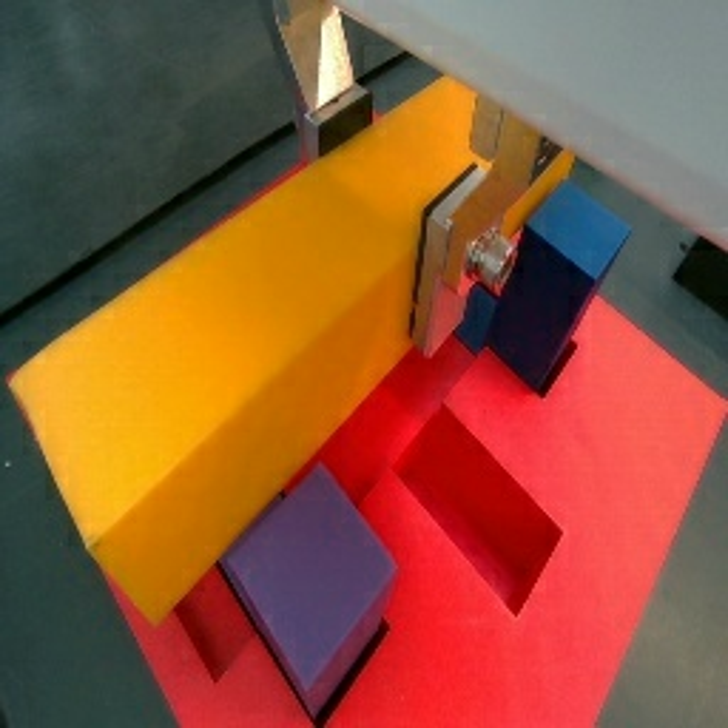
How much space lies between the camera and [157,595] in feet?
0.316

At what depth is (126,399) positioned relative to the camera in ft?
0.284

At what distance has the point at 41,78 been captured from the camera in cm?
26.3

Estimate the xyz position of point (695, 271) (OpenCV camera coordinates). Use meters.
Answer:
(0.232, -0.049, 0.301)

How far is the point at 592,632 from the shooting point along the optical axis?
15.7cm

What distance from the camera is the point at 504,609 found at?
0.159 meters

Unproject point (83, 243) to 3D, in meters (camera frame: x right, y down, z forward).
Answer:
(-0.175, -0.060, 0.284)

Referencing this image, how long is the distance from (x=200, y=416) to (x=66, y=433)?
24 mm

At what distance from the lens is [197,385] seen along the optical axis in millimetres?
89

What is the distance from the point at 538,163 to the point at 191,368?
0.079 m

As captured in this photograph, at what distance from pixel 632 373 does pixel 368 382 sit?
14.9cm

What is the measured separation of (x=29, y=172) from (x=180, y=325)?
0.243 meters

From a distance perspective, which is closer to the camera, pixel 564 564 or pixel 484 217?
pixel 484 217

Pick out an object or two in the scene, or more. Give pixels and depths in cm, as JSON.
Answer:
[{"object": "blue post", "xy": [561, 274], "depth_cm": 16.5}, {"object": "purple post", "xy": [305, 581], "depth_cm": 10.7}]

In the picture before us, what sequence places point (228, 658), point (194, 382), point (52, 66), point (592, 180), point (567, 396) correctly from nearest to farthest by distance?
point (194, 382) → point (228, 658) → point (567, 396) → point (52, 66) → point (592, 180)

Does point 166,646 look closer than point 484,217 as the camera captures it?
No

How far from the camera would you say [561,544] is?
171 millimetres

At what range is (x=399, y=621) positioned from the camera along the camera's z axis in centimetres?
15.6
